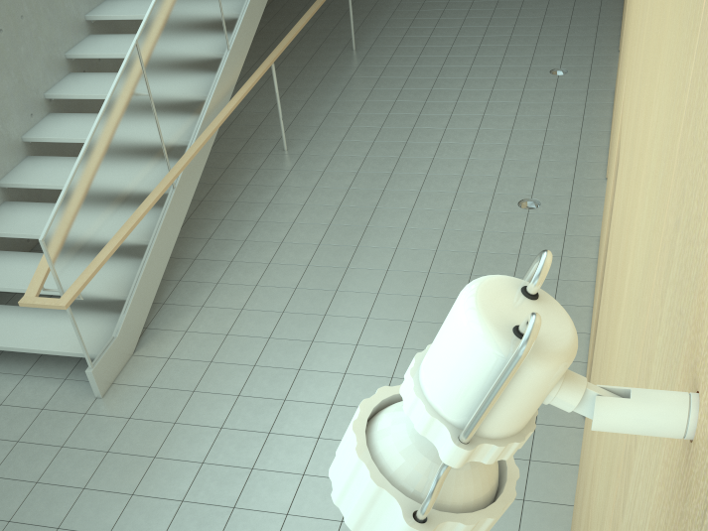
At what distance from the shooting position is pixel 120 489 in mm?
4884

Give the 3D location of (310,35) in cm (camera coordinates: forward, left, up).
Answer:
(1158, 54, 276)

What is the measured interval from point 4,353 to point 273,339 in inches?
78.3

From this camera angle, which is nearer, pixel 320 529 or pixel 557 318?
pixel 557 318

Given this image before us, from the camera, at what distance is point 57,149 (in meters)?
7.94

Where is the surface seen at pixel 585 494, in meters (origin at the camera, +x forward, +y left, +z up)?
(2.39, -0.68, -0.66)

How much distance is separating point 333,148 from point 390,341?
3.24 metres

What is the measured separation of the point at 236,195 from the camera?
8.03 meters

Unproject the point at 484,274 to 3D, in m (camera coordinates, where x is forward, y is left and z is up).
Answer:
(6.52, -0.98, -0.08)

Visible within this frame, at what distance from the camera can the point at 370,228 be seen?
23.9ft

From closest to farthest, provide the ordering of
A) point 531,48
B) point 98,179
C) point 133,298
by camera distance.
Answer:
point 98,179
point 133,298
point 531,48

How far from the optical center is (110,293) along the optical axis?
5.83 meters

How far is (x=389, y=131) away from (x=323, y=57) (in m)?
2.37

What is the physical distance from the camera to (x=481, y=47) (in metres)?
10.6

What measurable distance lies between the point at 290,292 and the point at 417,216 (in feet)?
4.68

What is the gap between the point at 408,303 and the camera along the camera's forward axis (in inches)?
248

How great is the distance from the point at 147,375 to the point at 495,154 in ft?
13.2

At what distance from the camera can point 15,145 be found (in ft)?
24.2

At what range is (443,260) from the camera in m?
6.75

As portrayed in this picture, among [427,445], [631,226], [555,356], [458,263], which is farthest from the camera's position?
[458,263]

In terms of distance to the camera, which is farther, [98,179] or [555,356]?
[98,179]

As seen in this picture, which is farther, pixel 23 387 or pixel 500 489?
pixel 23 387

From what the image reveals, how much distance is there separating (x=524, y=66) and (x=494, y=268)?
412 centimetres
